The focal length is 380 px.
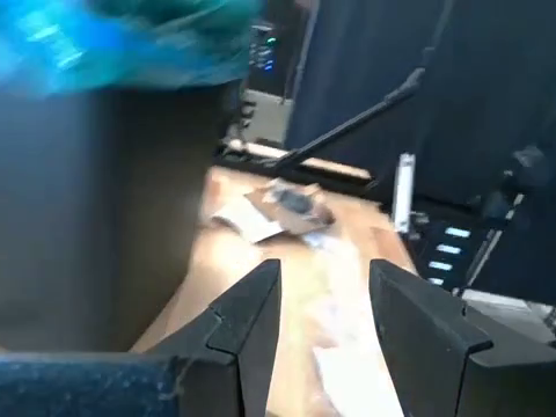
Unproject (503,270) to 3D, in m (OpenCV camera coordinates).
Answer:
(1.214, 0.334, 1.968)

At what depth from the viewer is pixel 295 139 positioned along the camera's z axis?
1.559m

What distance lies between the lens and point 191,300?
40.5 centimetres

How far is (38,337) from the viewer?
0.955 feet

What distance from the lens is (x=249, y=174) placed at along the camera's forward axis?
742mm

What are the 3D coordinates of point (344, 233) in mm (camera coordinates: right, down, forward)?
(110, 41, 617)

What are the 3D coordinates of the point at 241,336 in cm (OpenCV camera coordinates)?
(-0.6, 2.2, 6.4)

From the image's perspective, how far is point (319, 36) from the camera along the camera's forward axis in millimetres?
1375

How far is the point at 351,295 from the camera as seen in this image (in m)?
0.476

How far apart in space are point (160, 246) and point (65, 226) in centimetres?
9.3

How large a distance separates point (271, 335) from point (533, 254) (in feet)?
7.471

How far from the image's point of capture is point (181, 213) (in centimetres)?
34.1

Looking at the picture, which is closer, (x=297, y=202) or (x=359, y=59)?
(x=297, y=202)

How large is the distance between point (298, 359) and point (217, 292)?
0.393 feet

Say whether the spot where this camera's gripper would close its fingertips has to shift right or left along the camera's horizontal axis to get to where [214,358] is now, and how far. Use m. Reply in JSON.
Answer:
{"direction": "left", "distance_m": 0.023}

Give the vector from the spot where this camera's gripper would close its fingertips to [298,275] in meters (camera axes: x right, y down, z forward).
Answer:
(0.013, 0.067, 0.379)

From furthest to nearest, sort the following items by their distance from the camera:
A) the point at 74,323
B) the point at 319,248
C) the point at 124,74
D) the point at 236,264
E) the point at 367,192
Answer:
the point at 367,192
the point at 319,248
the point at 236,264
the point at 74,323
the point at 124,74

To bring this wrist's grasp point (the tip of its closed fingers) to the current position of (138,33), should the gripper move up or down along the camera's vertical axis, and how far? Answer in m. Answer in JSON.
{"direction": "up", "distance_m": 0.104}

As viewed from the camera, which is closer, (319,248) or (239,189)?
(319,248)

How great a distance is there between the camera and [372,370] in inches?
14.78

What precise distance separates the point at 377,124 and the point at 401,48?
32.72 inches

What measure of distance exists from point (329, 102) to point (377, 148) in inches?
21.93

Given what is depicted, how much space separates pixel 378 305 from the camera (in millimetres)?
95

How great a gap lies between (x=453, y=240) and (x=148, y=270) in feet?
2.219

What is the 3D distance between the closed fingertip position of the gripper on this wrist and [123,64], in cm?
14.4

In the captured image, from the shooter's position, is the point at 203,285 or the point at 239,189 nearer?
the point at 203,285

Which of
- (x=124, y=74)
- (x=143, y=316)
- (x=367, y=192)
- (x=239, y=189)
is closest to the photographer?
(x=124, y=74)
